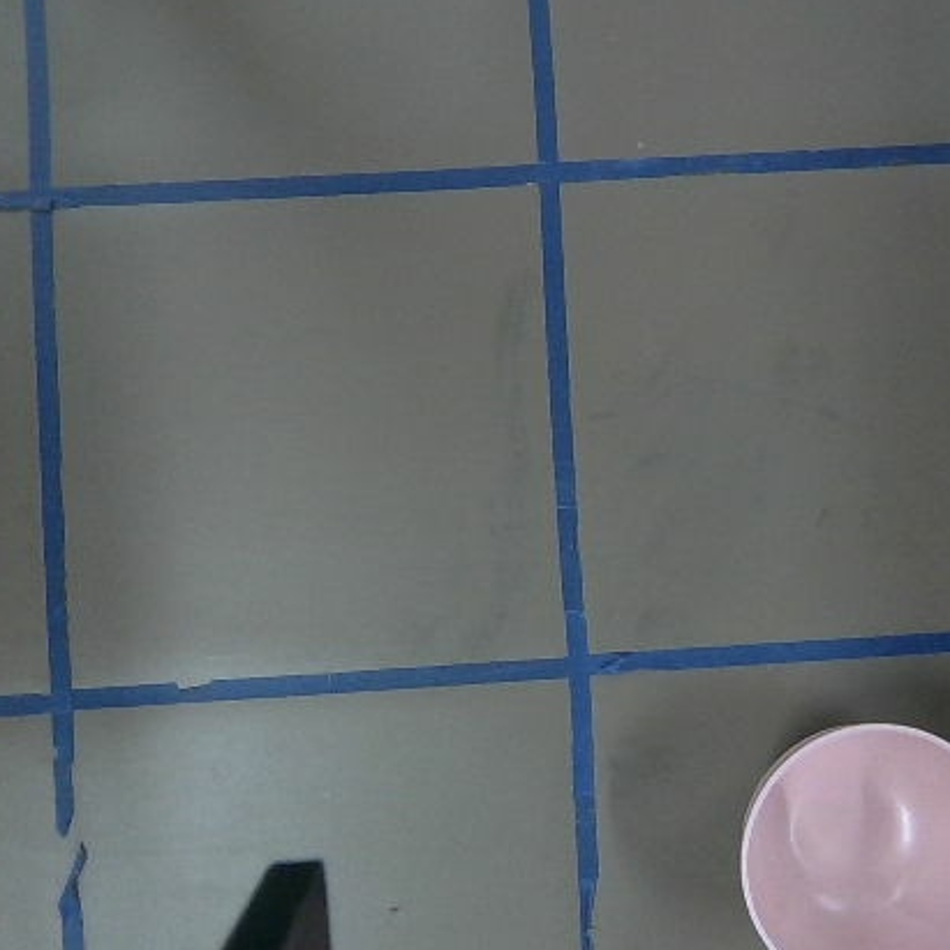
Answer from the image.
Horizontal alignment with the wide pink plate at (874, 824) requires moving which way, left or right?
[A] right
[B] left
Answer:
A
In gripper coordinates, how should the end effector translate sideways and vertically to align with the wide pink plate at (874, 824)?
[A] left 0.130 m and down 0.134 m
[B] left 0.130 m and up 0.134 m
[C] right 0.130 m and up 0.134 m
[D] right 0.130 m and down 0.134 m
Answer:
D
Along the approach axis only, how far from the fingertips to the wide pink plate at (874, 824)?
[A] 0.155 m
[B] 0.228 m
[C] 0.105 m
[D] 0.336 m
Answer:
D
